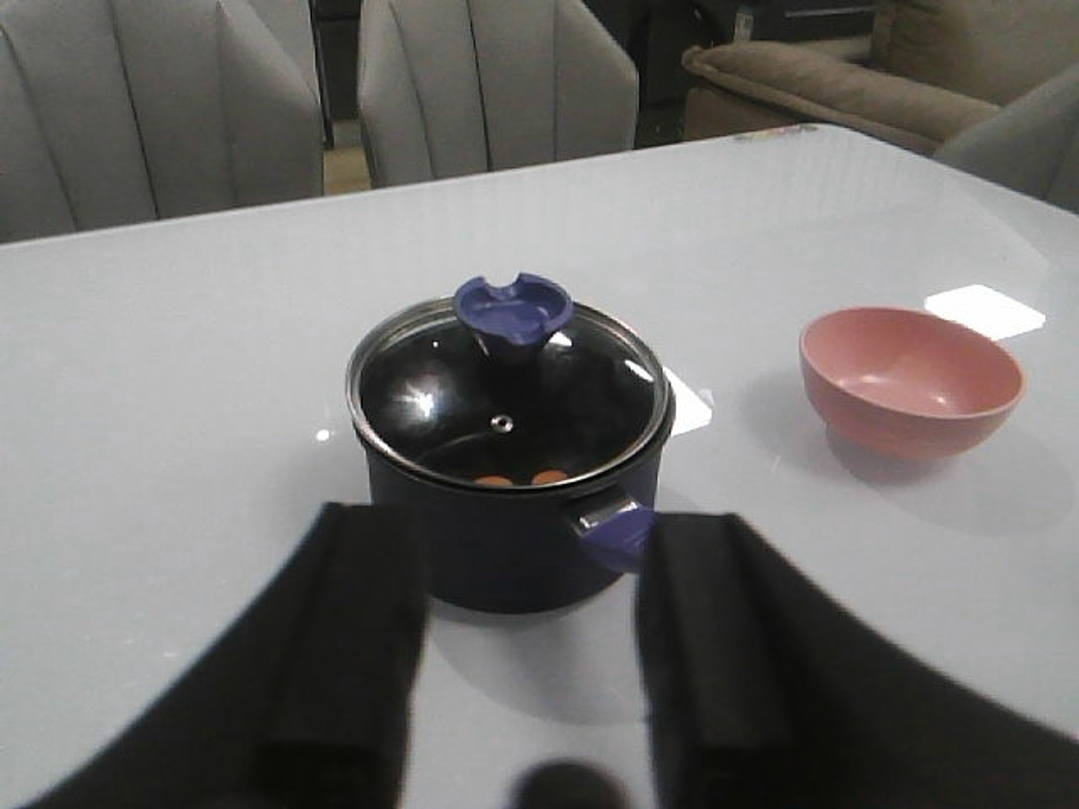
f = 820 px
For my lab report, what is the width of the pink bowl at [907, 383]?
12.9cm.

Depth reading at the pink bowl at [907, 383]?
57.6cm.

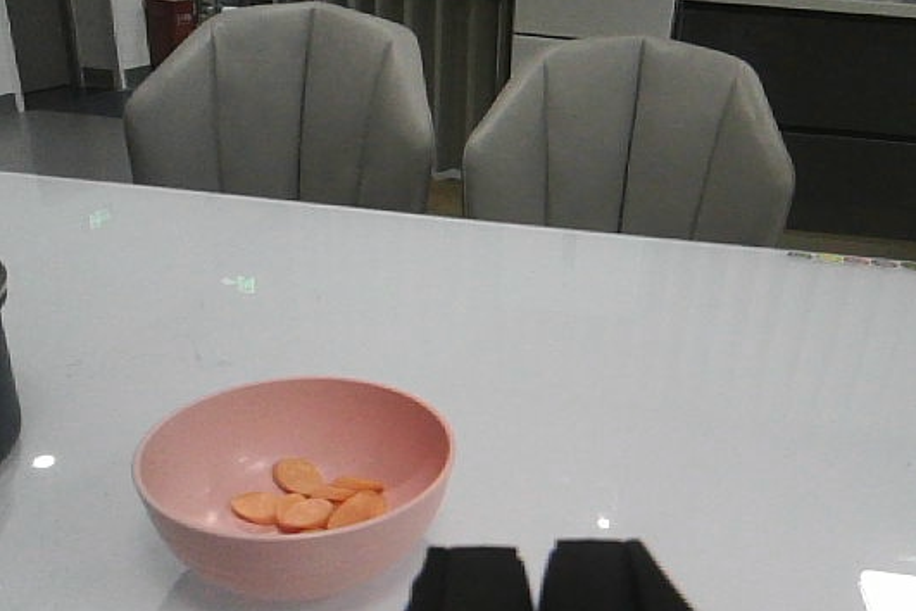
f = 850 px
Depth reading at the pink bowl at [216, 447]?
39.6cm.

